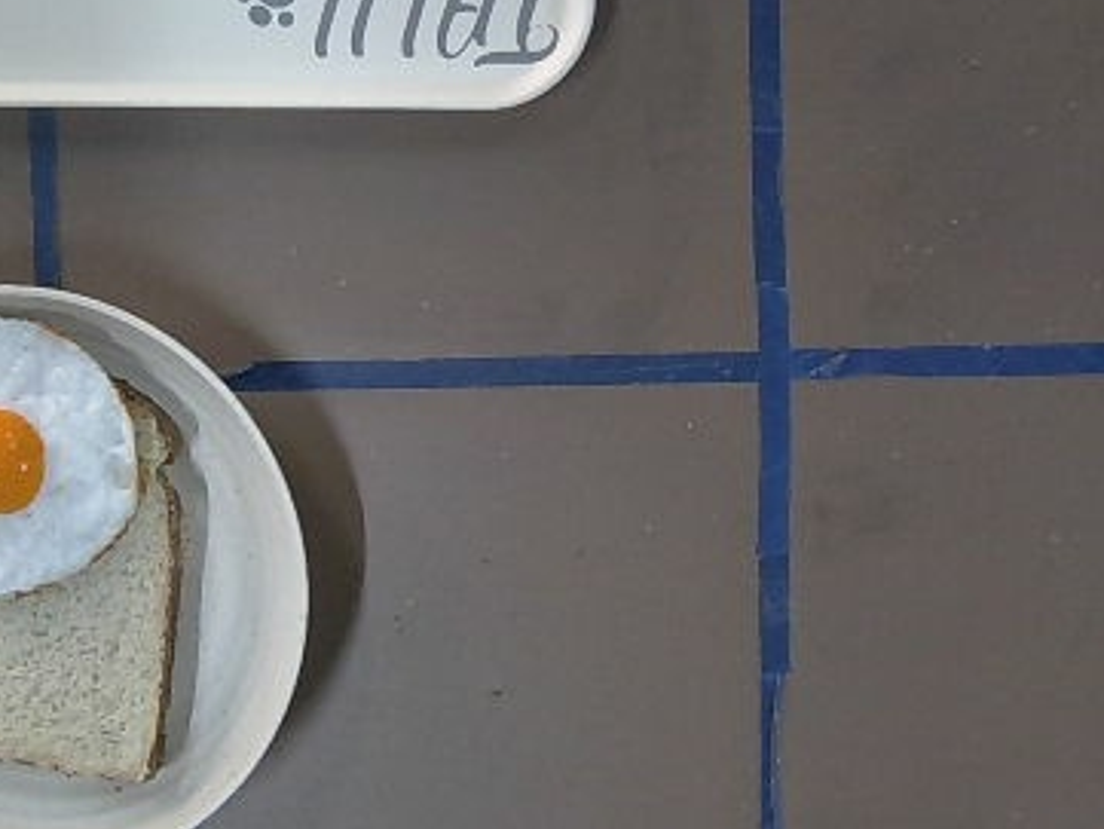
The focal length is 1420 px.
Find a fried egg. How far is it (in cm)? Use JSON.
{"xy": [1, 445], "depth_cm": 45.8}
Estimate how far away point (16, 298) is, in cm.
45.9
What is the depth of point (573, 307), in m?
0.47
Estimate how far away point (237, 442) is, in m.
0.46
